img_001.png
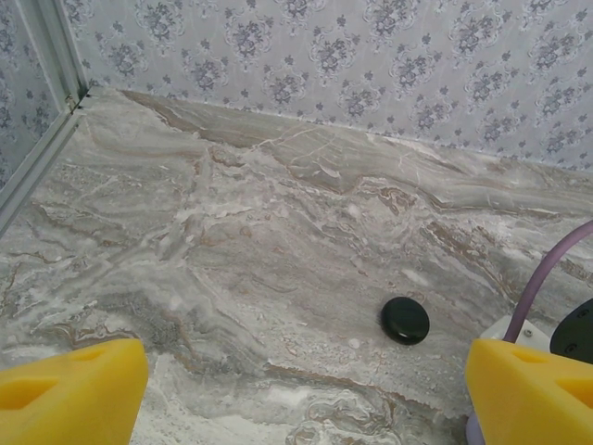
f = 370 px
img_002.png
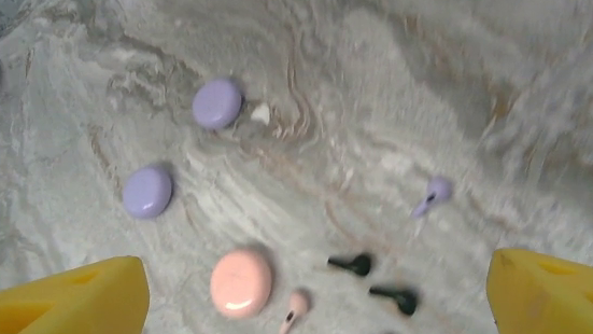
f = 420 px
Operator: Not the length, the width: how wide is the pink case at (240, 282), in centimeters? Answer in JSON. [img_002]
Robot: {"result_cm": 4.8}
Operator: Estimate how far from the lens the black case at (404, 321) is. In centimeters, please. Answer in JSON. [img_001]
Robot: {"result_cm": 35.9}
